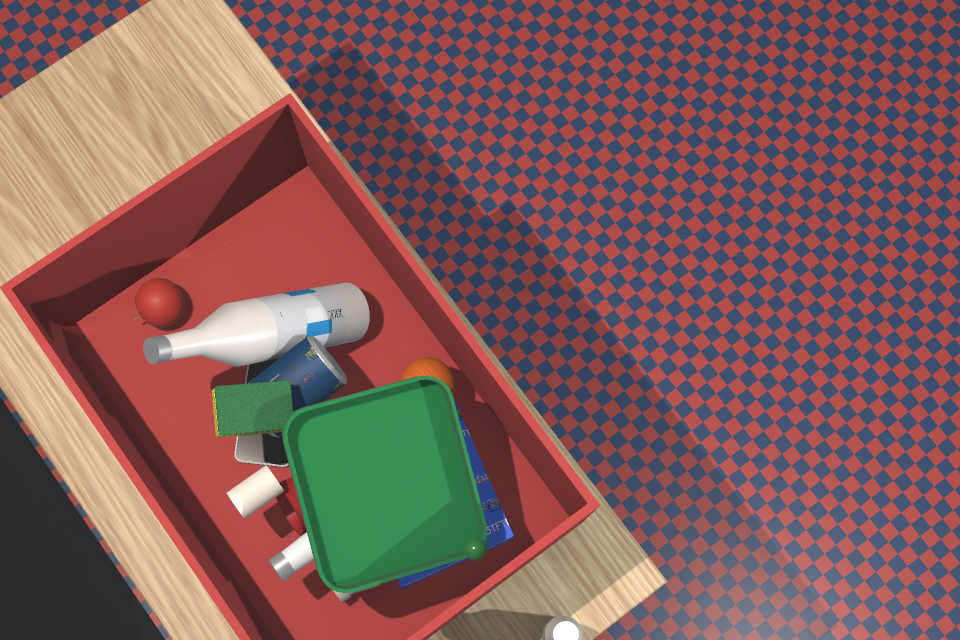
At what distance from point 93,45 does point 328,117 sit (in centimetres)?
97.6

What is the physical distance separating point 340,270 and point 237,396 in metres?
0.30

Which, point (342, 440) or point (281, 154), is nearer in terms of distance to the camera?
point (342, 440)

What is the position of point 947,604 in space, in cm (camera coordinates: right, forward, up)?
(88.6, 262.0, -53.9)

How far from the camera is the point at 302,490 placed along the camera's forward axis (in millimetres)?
1575

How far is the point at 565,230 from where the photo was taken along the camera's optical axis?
2.78m

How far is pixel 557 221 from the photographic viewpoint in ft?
9.12

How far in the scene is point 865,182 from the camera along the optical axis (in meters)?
2.81

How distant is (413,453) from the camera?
5.260 feet

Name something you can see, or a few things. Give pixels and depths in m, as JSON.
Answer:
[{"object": "bottle", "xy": [268, 326], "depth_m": 1.617}, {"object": "sponge", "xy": [251, 408], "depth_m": 1.569}]

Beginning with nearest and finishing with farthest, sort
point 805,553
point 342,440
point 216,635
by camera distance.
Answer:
1. point 342,440
2. point 216,635
3. point 805,553

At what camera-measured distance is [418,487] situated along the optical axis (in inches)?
63.10

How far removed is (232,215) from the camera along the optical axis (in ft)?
5.95

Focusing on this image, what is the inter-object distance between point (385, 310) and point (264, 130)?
0.955ft

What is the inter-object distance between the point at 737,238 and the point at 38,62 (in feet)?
4.83

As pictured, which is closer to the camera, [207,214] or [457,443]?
[457,443]

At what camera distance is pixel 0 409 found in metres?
2.60

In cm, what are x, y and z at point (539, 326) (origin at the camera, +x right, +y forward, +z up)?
(11.8, 273.1, -1.3)
